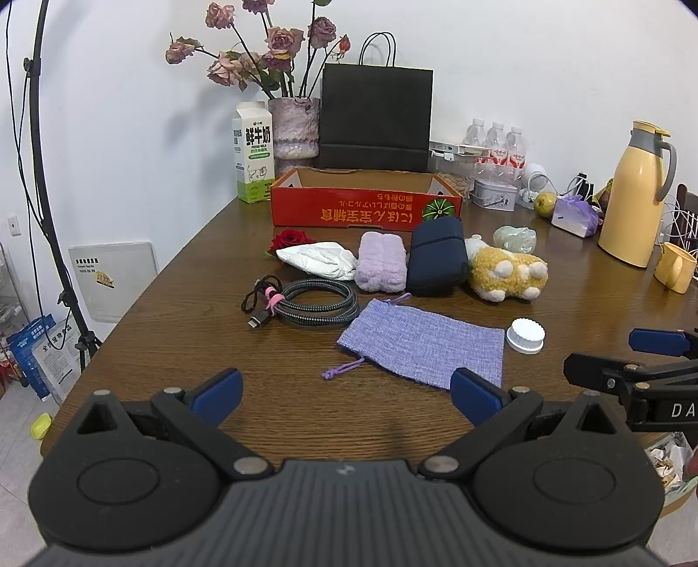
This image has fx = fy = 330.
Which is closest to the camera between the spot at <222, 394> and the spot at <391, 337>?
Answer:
The spot at <222, 394> is the nearer one.
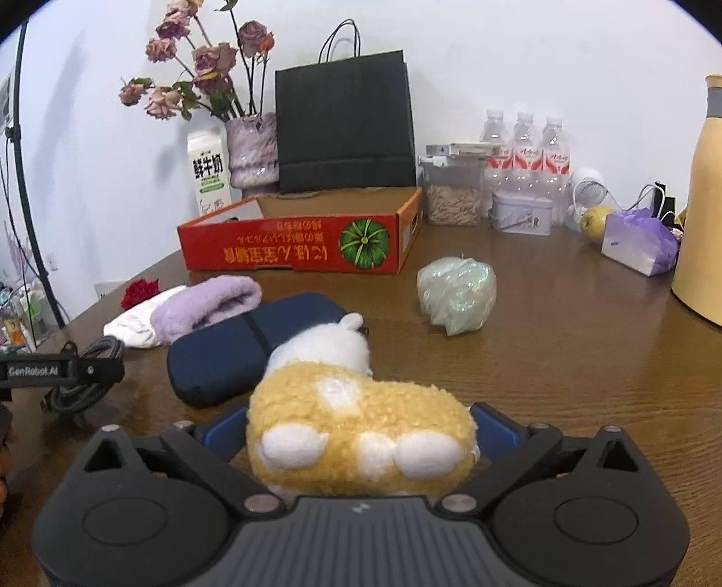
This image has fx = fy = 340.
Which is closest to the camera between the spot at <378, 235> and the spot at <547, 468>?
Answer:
The spot at <547, 468> is the nearer one.
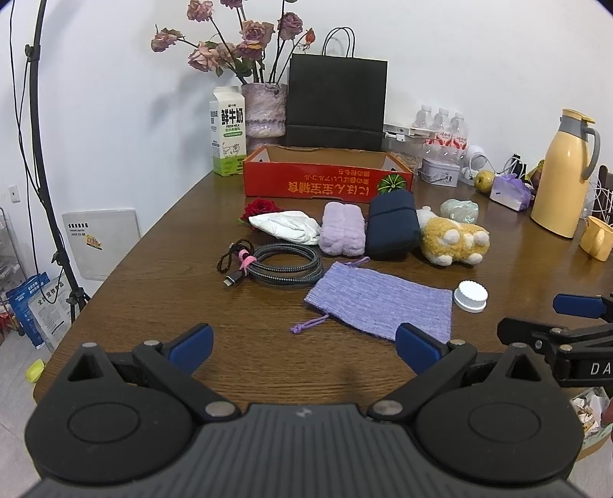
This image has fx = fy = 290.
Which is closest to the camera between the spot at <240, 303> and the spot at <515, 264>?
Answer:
The spot at <240, 303> is the nearer one.
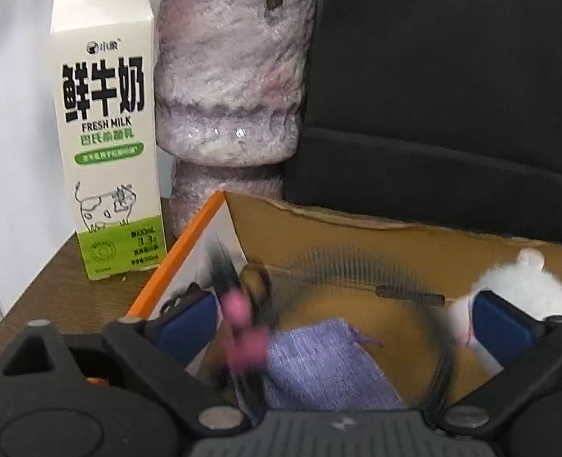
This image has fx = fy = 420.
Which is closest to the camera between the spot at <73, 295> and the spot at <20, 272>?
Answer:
The spot at <73, 295> is the nearer one.
